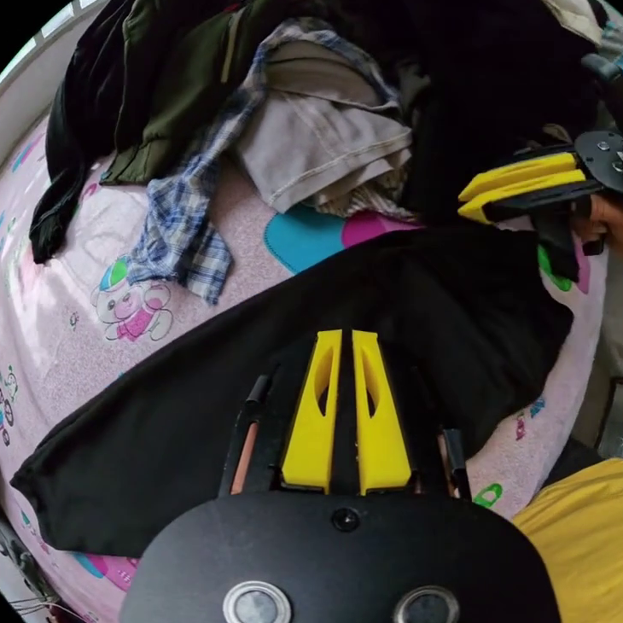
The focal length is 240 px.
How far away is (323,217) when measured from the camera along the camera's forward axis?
30.5 centimetres

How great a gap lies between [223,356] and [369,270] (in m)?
0.187

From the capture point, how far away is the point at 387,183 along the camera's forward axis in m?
0.294

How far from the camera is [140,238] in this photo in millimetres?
284

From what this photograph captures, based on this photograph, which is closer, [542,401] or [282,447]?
[282,447]

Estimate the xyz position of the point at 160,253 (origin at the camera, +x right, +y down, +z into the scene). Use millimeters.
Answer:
(-188, -74, 265)

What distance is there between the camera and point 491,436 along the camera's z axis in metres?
0.248

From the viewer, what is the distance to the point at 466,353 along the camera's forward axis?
242mm

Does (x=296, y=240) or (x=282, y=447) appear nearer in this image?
(x=282, y=447)

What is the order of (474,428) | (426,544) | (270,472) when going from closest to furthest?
1. (426,544)
2. (270,472)
3. (474,428)

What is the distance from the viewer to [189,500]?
0.199 meters

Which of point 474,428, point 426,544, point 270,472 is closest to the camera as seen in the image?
point 426,544

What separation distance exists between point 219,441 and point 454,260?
0.350 m

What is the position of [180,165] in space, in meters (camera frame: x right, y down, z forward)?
(-0.199, -0.220, 0.297)

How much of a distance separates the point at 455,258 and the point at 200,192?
33.6cm

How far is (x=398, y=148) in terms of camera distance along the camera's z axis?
0.835ft

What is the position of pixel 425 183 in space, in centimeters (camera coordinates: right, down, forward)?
(14.2, -17.1, 26.8)

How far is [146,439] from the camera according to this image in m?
0.218

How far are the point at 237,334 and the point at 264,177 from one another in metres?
0.192

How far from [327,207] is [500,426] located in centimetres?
39.0

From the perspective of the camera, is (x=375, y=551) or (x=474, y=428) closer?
(x=375, y=551)

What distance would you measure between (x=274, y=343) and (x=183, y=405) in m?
0.124

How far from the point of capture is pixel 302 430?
71mm
